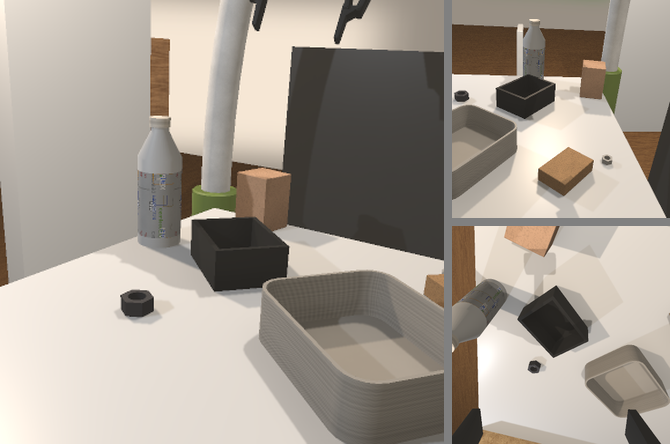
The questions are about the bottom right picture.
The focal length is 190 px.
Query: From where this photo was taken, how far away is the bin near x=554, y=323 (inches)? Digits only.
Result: 17.4
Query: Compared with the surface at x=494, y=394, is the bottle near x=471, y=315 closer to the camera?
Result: Yes
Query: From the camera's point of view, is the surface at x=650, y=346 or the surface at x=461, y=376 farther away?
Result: surface at x=461, y=376
